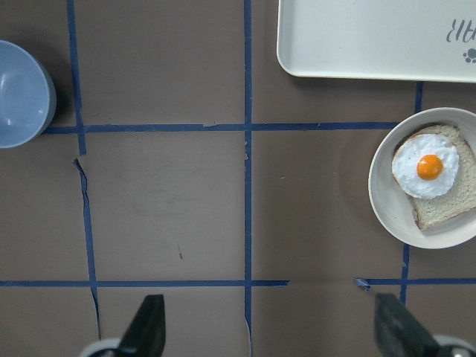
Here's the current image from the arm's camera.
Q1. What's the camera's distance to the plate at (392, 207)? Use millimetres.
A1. 503 mm.

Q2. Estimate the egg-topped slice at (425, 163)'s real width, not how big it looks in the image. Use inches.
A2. 3.6 in.

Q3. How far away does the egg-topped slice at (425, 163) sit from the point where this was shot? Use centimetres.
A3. 46.8 cm.

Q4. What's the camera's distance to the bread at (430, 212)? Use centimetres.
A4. 49.4 cm.

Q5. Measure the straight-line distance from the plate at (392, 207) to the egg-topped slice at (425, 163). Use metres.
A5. 0.078 m.

